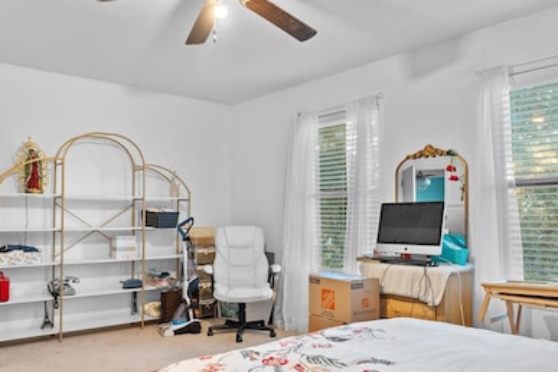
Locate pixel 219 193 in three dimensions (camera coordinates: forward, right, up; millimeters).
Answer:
(6108, -753, -106)

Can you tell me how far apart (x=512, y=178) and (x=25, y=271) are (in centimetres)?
431

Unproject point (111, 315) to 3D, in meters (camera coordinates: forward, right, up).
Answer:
(5.03, -1.79, -1.38)

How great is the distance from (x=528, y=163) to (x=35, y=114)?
171 inches

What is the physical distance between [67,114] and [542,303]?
176 inches

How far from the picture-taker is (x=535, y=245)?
11.5ft

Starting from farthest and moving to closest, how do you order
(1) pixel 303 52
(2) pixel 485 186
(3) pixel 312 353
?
1. (1) pixel 303 52
2. (2) pixel 485 186
3. (3) pixel 312 353

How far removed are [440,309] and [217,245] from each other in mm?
2291

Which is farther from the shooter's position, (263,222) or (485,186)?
(263,222)

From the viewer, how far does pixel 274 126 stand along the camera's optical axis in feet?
18.6

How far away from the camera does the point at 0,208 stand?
444 cm

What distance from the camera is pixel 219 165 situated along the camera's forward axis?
614 cm

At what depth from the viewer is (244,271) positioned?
498 centimetres

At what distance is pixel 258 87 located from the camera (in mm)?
5444

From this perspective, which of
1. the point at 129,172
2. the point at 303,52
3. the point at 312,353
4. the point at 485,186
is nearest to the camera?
the point at 312,353

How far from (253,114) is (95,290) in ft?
8.92

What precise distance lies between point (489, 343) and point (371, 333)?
49cm

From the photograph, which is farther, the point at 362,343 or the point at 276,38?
the point at 276,38

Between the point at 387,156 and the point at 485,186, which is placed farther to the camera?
the point at 387,156

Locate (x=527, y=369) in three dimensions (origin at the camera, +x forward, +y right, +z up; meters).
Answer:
(1.69, 0.86, -0.64)

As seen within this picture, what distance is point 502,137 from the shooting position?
3.66 meters

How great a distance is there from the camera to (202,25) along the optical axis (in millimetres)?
2856

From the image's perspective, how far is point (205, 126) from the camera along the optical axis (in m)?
6.05
